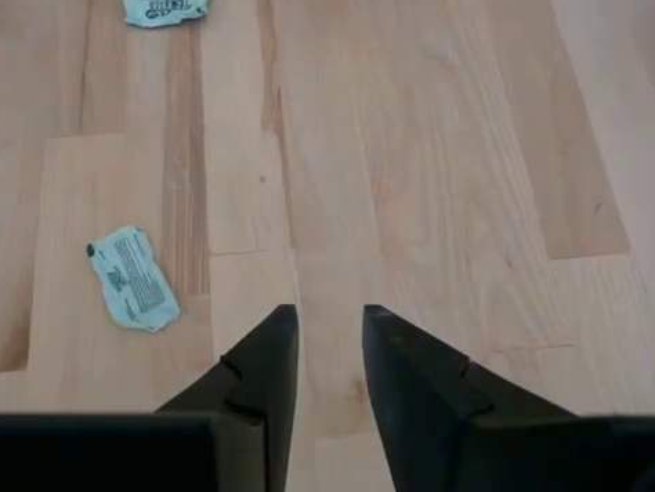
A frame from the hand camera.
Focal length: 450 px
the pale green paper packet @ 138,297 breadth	3.1 centimetres
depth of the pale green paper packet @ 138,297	23.2 centimetres
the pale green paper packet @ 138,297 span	5.7 centimetres
